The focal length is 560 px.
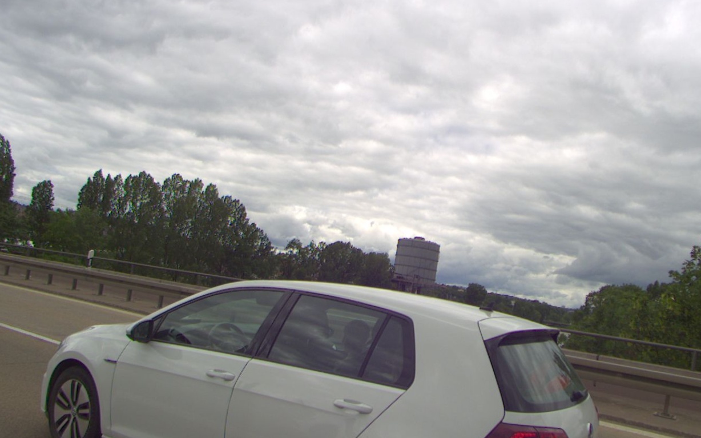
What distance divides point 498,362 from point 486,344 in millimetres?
117

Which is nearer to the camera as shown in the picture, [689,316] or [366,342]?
[366,342]

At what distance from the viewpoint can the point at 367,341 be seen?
287 centimetres

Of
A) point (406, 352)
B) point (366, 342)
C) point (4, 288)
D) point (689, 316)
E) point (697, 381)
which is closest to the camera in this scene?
point (366, 342)

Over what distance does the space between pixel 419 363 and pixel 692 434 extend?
5569mm

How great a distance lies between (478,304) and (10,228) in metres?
91.3

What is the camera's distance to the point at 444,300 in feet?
9.92

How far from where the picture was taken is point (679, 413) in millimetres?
8334

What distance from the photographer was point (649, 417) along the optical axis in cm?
774

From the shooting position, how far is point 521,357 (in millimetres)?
2421

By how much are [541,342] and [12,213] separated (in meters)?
94.6

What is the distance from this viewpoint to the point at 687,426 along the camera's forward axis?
292 inches

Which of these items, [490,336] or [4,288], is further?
[4,288]

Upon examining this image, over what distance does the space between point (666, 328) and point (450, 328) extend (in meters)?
9.55

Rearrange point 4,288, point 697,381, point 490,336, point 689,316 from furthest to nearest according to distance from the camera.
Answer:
point 4,288 → point 689,316 → point 697,381 → point 490,336

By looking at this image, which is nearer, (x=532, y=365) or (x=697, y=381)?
(x=532, y=365)

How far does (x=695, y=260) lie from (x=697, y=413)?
404 inches

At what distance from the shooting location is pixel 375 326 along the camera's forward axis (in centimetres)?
291

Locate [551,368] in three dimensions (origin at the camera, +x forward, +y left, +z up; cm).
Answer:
(238, -89, -63)

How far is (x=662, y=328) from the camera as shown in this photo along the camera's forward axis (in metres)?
10.3

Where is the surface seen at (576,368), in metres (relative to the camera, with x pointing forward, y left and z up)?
(2.35, -0.99, -0.63)

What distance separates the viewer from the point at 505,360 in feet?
8.49

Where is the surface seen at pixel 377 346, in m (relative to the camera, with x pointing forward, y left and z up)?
(2.89, -0.14, -0.64)
